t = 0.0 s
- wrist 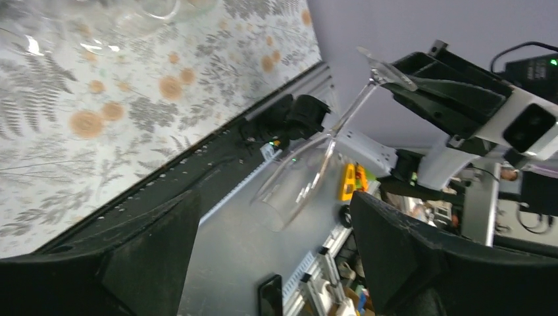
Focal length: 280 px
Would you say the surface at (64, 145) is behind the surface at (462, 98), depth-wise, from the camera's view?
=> Yes.
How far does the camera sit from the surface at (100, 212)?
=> 426 millimeters.
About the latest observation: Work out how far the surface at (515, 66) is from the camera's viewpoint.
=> 325 millimeters.
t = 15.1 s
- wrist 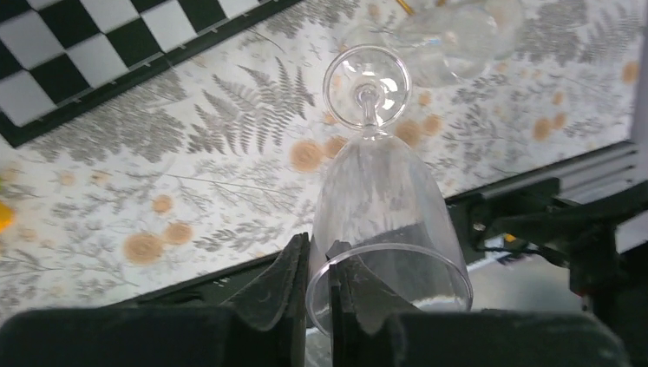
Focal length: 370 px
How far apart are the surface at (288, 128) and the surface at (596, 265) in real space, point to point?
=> 335 millimeters.
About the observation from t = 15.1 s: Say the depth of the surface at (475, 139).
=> 559 millimeters.
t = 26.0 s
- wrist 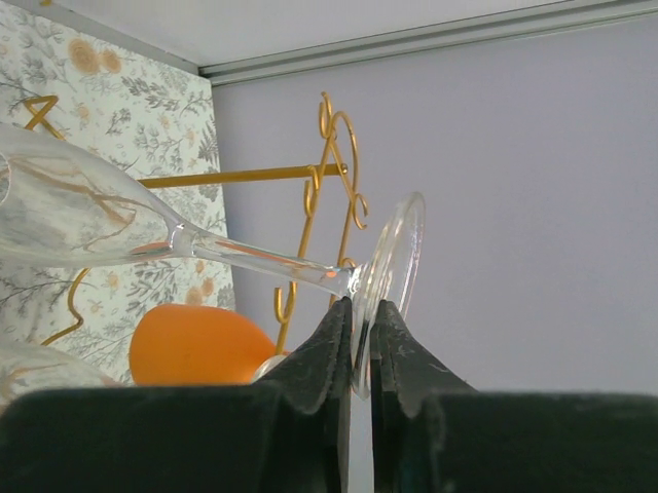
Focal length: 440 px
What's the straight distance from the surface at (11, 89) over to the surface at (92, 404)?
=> 554 millimeters.
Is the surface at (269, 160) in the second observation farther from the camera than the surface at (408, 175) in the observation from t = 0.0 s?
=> No.
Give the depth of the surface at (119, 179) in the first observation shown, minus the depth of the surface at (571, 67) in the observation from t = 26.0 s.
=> -158 millimeters.
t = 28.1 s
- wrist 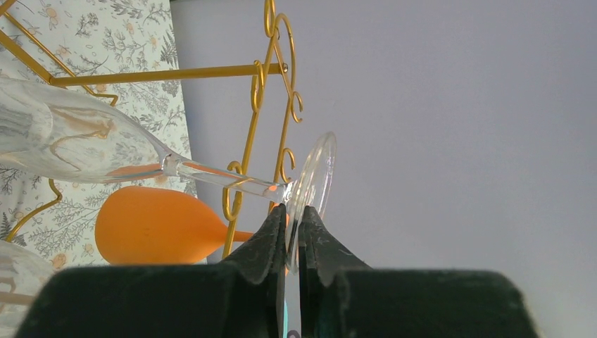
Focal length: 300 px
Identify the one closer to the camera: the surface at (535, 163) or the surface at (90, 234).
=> The surface at (90, 234).
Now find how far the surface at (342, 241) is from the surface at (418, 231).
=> 168 millimeters.
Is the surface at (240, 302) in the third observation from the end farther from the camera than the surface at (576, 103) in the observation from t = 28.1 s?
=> No.
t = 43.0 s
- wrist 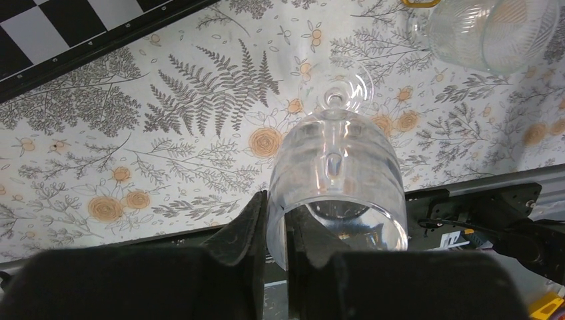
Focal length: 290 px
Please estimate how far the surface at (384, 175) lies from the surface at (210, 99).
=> 230 millimeters.
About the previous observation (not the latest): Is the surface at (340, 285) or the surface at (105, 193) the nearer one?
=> The surface at (340, 285).
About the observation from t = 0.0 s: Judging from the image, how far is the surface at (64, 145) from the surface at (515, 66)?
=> 583 millimeters.
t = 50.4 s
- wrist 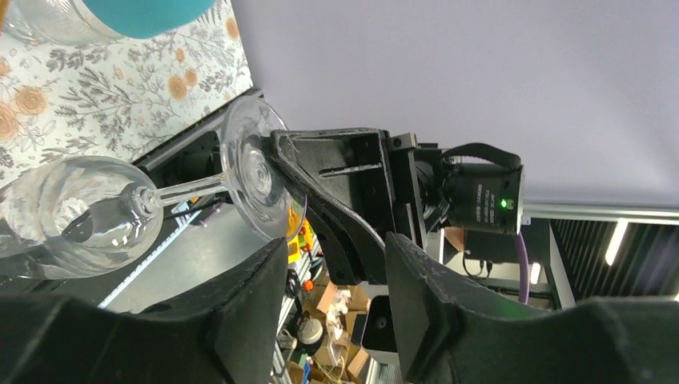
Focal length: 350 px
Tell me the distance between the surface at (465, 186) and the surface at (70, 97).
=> 456 millimeters.
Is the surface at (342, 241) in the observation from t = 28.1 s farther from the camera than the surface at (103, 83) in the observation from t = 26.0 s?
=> Yes.
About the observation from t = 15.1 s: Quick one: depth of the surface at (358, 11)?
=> 445 millimeters.
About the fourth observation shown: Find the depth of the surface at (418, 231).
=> 649 millimeters.
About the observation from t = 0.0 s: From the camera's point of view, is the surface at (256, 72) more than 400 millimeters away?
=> Yes.
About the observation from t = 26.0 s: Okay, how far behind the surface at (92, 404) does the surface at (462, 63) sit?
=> 622 millimeters.
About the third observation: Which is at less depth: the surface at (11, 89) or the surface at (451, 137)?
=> The surface at (11, 89).
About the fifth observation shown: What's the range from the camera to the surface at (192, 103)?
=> 313 millimeters.
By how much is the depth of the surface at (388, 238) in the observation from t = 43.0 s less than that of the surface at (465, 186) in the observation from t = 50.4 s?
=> 132 millimeters.
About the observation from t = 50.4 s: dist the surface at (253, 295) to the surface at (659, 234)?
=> 3754 millimeters.
